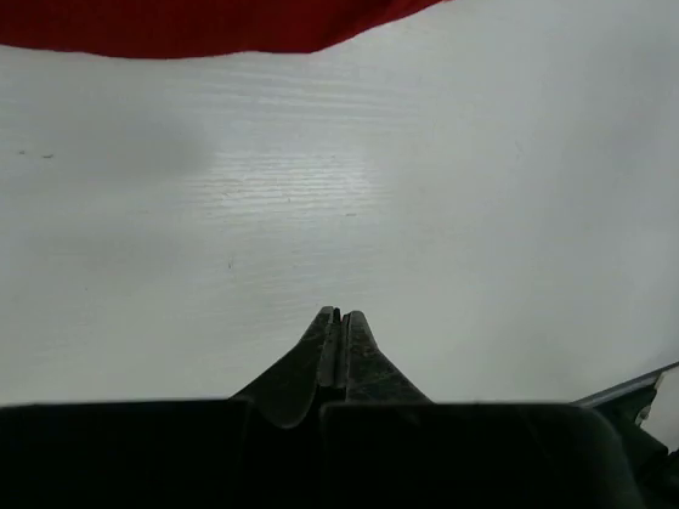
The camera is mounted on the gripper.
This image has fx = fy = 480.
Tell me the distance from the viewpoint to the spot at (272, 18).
171mm
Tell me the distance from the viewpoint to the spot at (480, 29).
217mm
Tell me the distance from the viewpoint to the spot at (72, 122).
160mm
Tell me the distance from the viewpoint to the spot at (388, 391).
81mm
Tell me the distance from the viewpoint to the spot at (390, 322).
279mm
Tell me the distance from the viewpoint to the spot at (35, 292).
178mm
